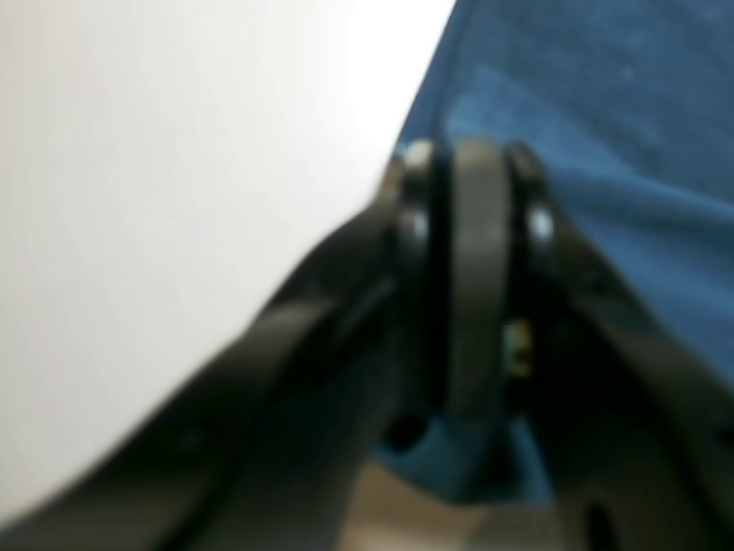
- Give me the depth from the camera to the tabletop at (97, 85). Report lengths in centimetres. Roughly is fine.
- 23 centimetres
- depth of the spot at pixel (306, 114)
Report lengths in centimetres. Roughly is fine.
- 23 centimetres
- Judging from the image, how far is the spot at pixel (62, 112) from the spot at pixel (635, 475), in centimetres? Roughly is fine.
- 22 centimetres
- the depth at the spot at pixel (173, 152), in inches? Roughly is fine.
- 9 inches
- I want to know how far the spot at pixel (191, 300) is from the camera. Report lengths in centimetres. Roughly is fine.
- 23 centimetres
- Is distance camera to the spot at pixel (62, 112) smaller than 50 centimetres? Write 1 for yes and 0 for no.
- 1
